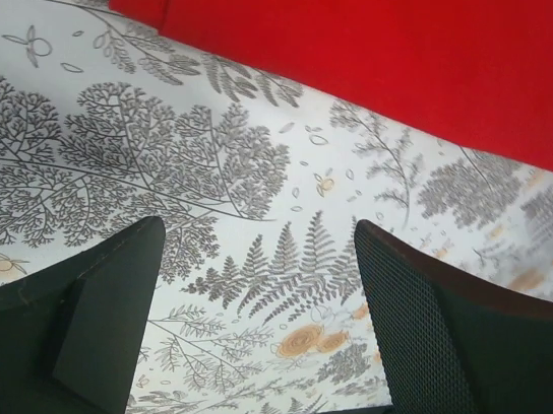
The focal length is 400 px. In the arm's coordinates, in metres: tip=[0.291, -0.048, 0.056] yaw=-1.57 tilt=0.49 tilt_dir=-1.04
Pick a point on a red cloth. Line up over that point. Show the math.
Red cloth: pixel (455, 33)
Where the gripper would land: (216, 167)
Error right in the picture ≈ 0.121 m
Error up in the picture ≈ 0.047 m
Picture right, in the arm's axes = (cos(yaw), sin(yaw)) = (cos(-1.57), sin(-1.57)) = (0.001, -1.000)
Picture up, in the arm's axes = (-sin(yaw), cos(yaw)) = (1.000, 0.001)
Move = error right · picture right + error up · picture up = 0.121 · (0.001, -1.000) + 0.047 · (1.000, 0.001) = (0.047, -0.121) m
New position = tip + move = (0.291, -0.048) + (0.047, -0.121) = (0.338, -0.169) m
Length of the move = √(0.047² + (-0.121)²) = 0.130 m
Lined up before moving (within 0.02 m)? 0.130 ≥ 0.02, so no
